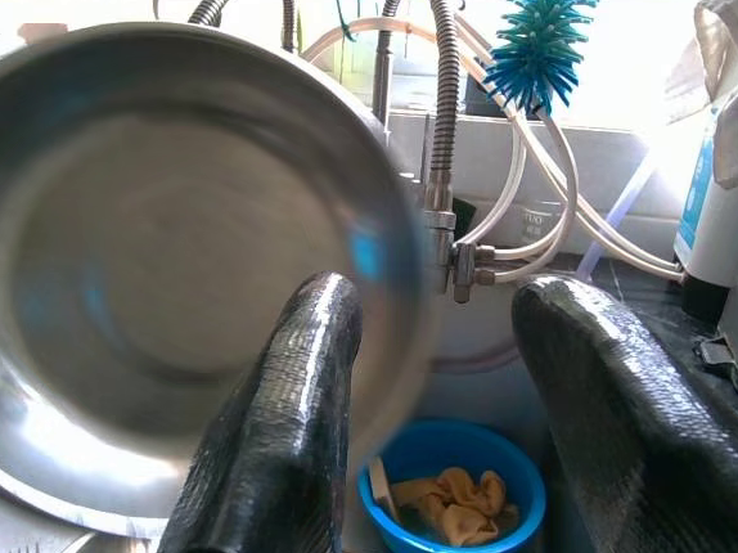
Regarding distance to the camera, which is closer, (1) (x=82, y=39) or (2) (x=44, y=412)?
(1) (x=82, y=39)

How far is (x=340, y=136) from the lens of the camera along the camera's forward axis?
19.0 cm

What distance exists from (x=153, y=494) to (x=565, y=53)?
31.0cm

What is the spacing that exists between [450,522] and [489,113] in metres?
0.39

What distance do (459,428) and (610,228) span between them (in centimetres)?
24.4

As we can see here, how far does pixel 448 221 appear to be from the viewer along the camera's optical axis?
0.32 meters

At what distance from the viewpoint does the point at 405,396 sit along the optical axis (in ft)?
0.61

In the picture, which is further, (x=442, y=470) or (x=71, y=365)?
(x=442, y=470)

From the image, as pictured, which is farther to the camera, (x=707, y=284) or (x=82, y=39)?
(x=707, y=284)

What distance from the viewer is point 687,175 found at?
1.411 feet

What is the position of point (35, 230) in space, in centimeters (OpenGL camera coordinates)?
(-13.1, 1.8, -20.0)

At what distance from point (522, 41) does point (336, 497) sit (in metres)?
0.31

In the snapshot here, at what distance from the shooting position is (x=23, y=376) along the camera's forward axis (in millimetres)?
199

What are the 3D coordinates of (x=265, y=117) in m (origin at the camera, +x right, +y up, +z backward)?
(-0.040, 0.061, -0.194)

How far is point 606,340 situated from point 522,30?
292 millimetres

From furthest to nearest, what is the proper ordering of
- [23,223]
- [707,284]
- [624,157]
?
1. [624,157]
2. [707,284]
3. [23,223]

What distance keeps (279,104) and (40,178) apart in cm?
9.6

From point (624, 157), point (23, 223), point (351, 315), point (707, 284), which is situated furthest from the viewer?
point (624, 157)

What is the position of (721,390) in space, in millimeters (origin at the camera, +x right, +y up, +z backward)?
(201, -65, -284)

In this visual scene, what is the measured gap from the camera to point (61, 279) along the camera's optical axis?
0.21m

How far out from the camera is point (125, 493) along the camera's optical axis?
0.19 m

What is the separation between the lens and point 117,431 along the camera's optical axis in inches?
8.03

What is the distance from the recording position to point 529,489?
0.46 m
